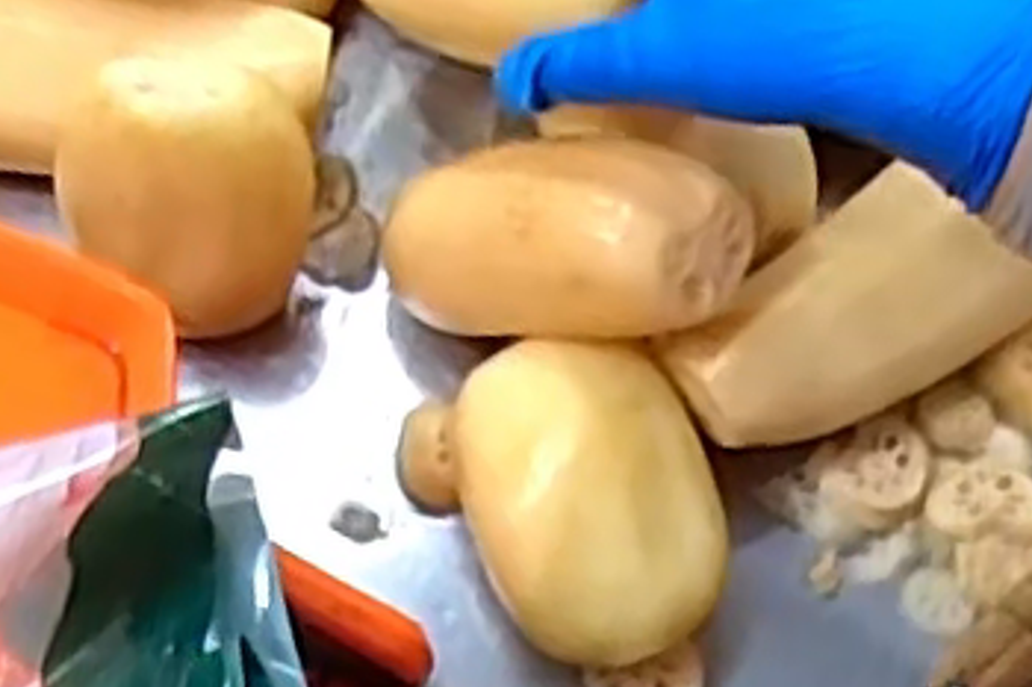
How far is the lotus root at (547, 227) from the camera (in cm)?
54.3
